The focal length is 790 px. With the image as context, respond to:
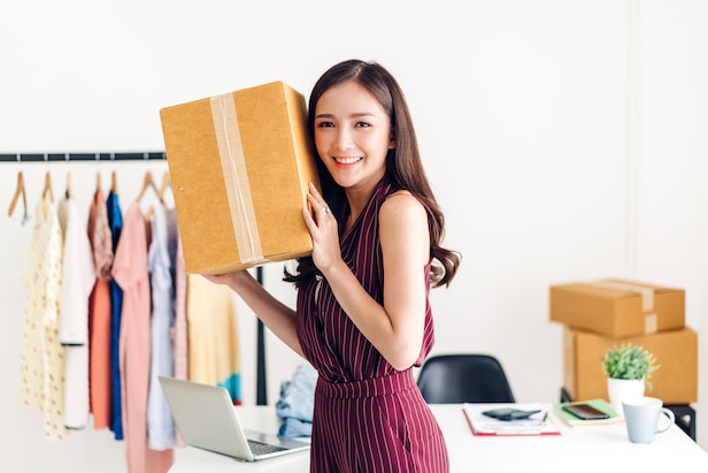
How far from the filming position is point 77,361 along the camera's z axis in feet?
9.79

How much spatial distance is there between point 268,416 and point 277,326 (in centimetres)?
81

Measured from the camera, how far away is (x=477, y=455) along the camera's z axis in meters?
2.16

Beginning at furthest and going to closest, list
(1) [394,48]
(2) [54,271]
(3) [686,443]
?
(1) [394,48] → (2) [54,271] → (3) [686,443]

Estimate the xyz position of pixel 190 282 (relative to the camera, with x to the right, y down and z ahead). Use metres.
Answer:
(-0.62, 0.17, 2.99)

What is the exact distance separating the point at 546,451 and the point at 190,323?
1432 millimetres

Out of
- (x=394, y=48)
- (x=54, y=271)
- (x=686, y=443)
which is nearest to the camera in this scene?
(x=686, y=443)

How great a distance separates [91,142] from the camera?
3579 mm

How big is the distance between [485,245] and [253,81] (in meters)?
1.30

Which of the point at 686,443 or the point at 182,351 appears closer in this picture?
the point at 686,443

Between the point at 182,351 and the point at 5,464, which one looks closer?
the point at 182,351

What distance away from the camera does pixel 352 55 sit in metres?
3.58

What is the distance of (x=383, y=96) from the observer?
5.19ft

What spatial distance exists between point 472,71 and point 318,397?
2240 mm

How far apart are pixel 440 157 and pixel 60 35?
181 cm

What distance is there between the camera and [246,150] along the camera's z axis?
5.13 ft

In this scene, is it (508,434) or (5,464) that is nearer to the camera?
(508,434)

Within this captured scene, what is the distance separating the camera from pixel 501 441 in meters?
2.27

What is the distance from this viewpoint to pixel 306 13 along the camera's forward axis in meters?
3.58

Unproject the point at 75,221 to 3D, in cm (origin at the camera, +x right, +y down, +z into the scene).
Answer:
(-106, -6, 299)

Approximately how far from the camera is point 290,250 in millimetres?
1532

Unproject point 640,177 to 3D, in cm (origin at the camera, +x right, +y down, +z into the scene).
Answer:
(129, -26, 355)

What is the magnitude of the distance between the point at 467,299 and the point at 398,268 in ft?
7.20
